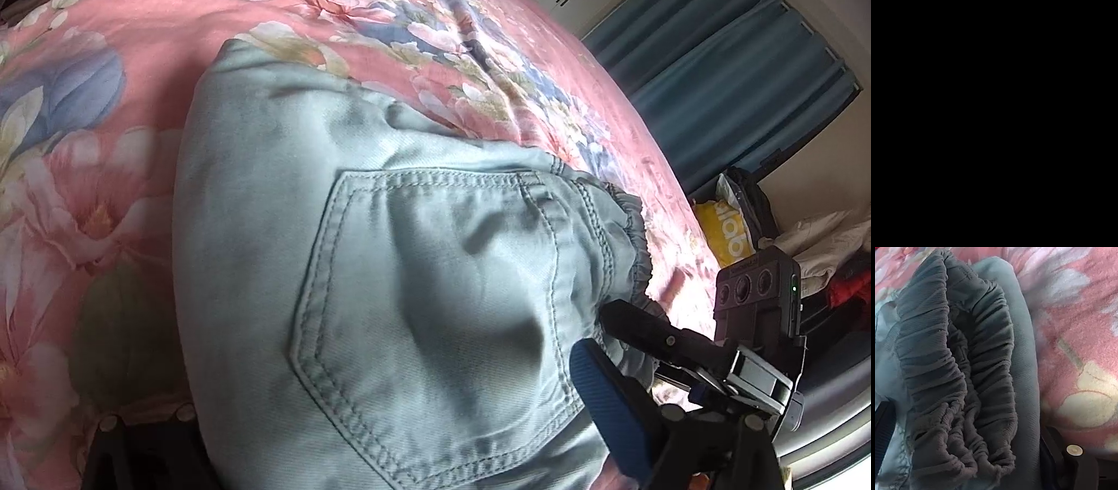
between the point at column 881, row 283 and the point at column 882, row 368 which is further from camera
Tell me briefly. The point at column 881, row 283, by depth.
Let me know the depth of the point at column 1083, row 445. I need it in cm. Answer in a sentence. The camera is 8.5 centimeters from the point at column 1083, row 445.
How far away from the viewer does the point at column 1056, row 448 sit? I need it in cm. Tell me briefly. 8.4 centimeters or so.
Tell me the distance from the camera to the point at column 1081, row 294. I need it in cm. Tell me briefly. Looks like 10.7 centimeters.
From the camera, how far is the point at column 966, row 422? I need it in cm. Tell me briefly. Maybe 9.0 centimeters.
